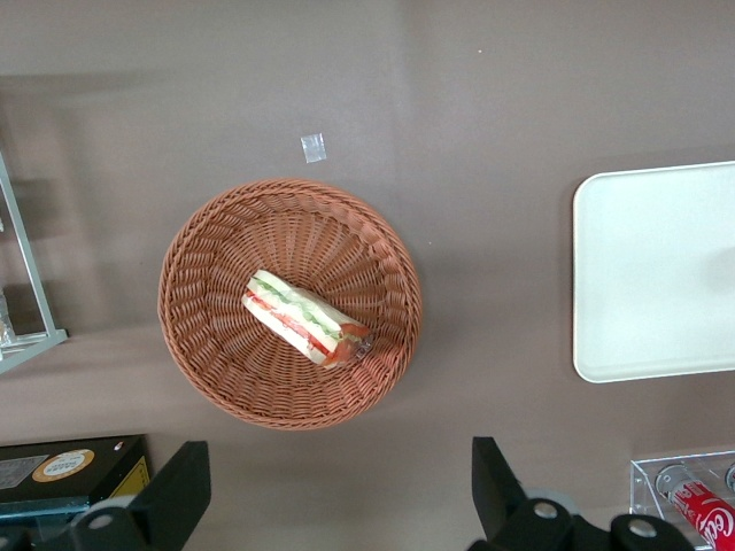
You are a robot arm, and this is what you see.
[request] If I push the basket located at [208, 346] from its right side, will it move toward the centre or away from the centre of the photo?
[A] away from the centre [B] toward the centre
[reply] A
[request] The basket located at [208, 346] lands on which side, left or right, if the image is flipped top-to-bottom?
[A] right [B] left
[reply] B
